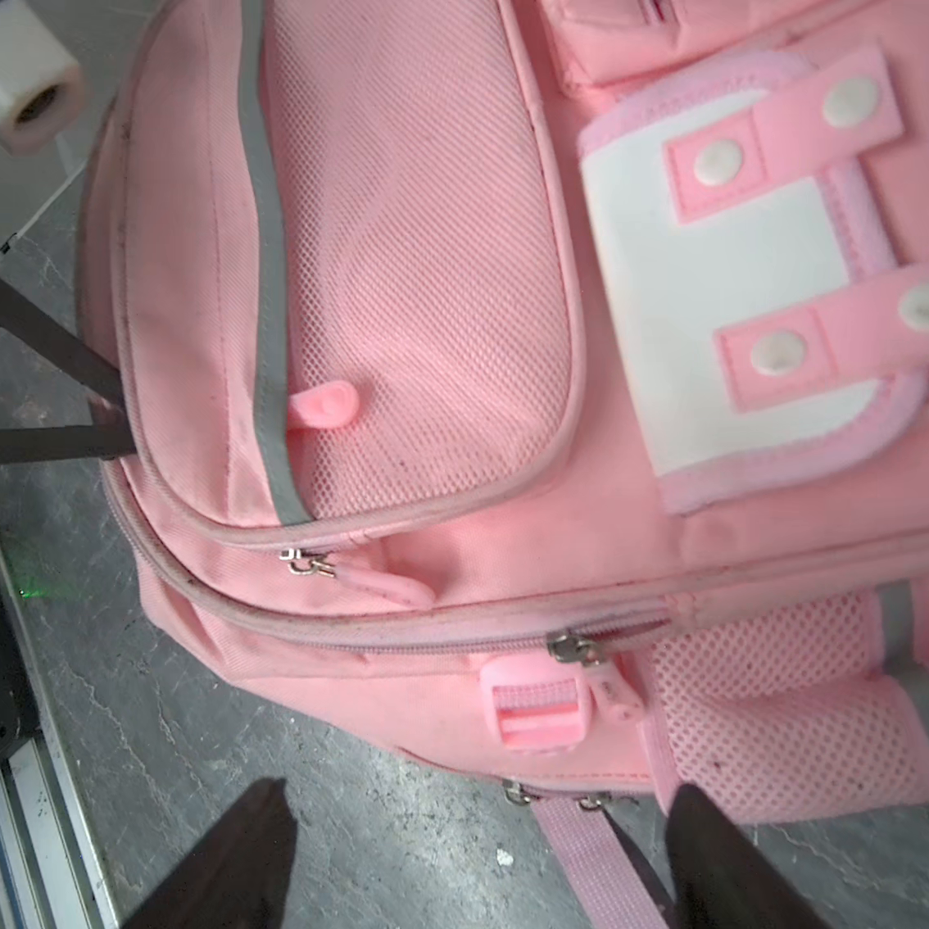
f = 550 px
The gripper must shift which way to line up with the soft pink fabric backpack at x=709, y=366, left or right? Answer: The soft pink fabric backpack at x=709, y=366? right.
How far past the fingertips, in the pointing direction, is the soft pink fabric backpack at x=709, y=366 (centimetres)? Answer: The soft pink fabric backpack at x=709, y=366 is 7.9 centimetres ahead.
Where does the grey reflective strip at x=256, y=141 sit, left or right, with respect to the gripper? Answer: Left, no doubt.
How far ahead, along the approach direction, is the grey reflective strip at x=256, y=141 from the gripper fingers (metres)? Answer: Something like 0.171 metres.
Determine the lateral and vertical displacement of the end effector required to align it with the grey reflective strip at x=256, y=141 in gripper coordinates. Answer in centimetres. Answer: To line the gripper up with the grey reflective strip at x=256, y=141 in its own frame, it should move 7.7 centimetres to the left and 10.3 centimetres up.
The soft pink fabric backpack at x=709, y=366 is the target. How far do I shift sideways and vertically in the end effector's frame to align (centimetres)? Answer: The sideways and vertical offset from the gripper's axis to the soft pink fabric backpack at x=709, y=366 is 6.1 centimetres to the right and 5.0 centimetres up.
